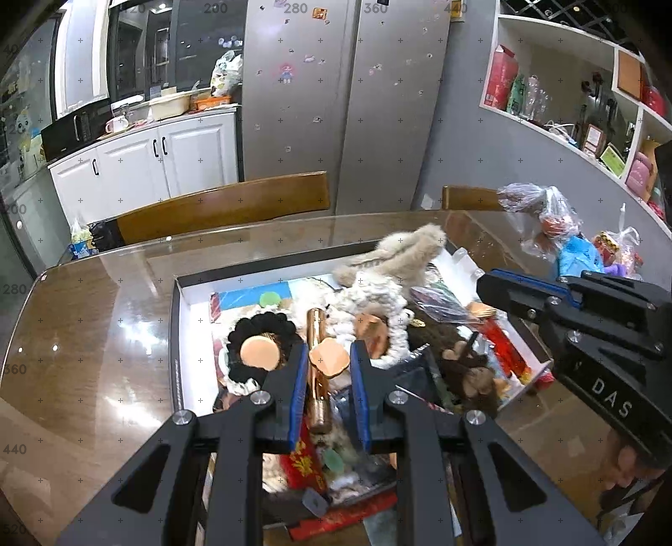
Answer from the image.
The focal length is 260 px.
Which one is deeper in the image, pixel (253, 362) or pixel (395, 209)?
Pixel (395, 209)
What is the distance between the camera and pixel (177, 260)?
28.9 centimeters
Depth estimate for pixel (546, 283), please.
9.5 centimeters
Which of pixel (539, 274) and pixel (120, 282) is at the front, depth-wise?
Pixel (120, 282)
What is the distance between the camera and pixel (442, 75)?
90.2 centimeters
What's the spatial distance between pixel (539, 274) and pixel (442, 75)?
118.4 centimeters
